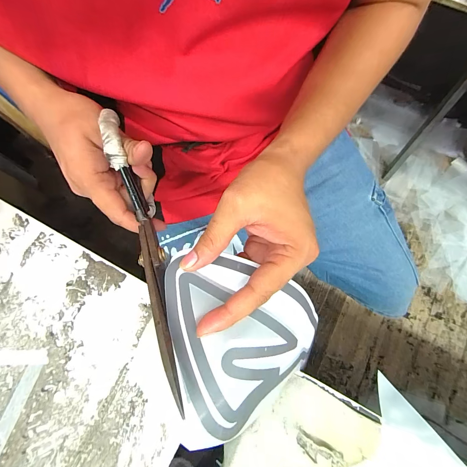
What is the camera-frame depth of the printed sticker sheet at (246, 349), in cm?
18.8
